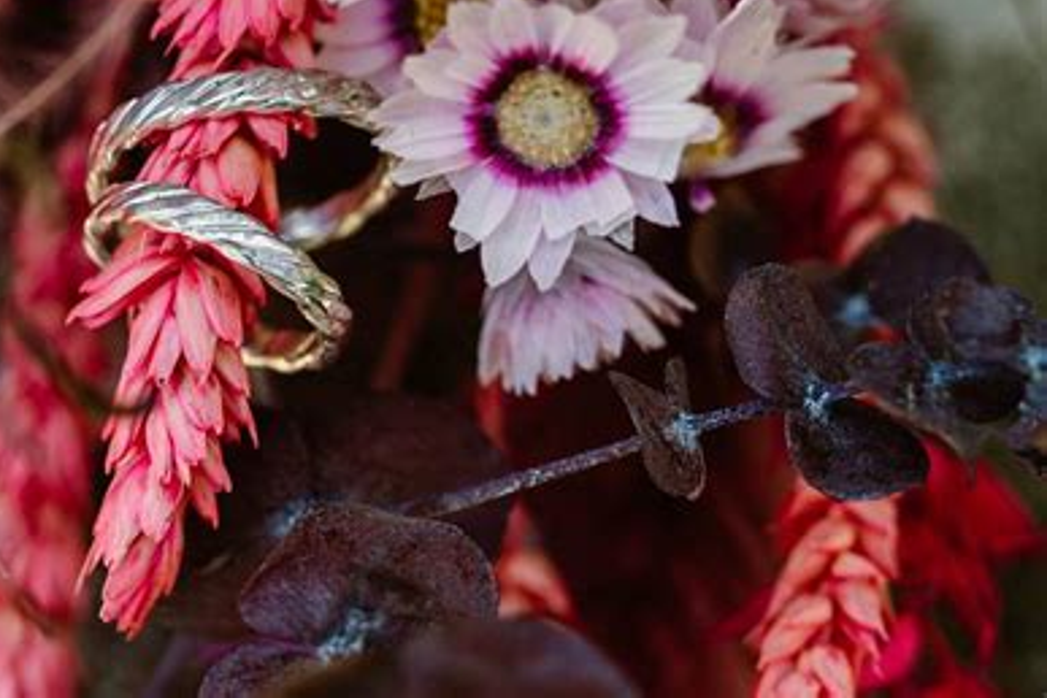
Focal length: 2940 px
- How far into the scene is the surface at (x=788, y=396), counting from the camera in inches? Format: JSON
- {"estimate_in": 8.1}
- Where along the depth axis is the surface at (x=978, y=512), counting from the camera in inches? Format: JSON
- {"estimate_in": 9.5}
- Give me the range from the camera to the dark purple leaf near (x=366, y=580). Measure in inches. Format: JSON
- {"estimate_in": 8.0}
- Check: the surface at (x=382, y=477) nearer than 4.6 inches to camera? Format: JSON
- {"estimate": false}
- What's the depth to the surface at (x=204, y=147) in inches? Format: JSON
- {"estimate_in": 8.0}
